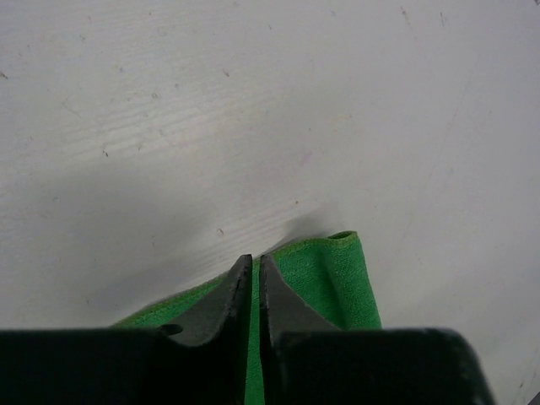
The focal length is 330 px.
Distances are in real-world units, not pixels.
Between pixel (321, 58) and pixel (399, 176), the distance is 4.3 in.
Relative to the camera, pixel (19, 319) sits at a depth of 6.2 in.
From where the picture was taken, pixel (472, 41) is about 11.1 in away.
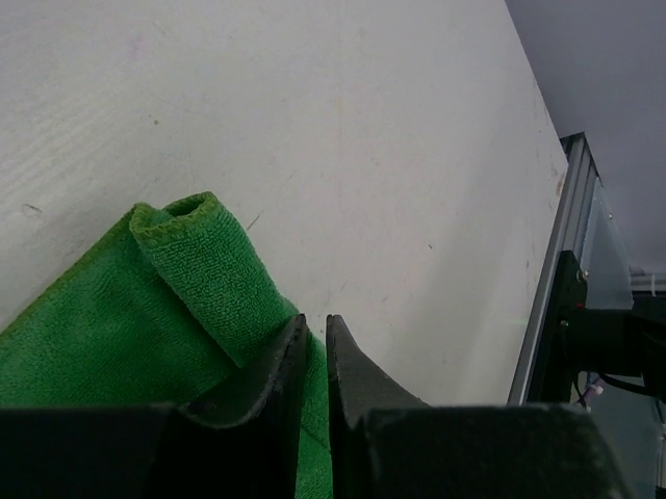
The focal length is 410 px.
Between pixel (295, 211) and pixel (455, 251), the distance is 6.0 in.
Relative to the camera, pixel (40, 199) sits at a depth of 5.2 in.
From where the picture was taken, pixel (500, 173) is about 14.7 in away.
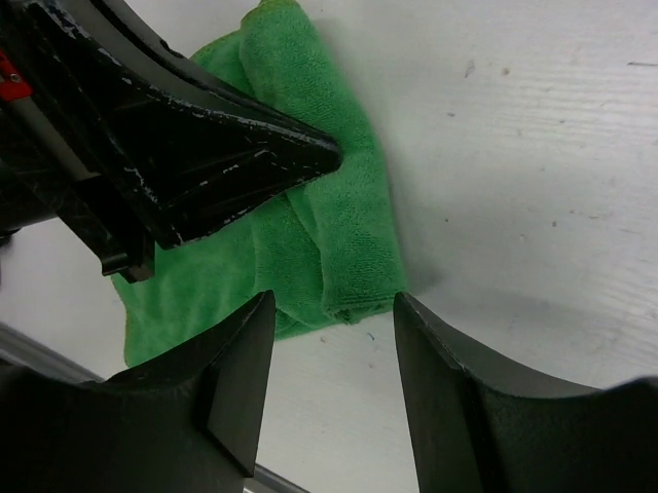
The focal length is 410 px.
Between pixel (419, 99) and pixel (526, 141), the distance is 2.0 in.
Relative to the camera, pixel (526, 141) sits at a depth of 6.8 in.
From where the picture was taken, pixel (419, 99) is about 7.5 in away.
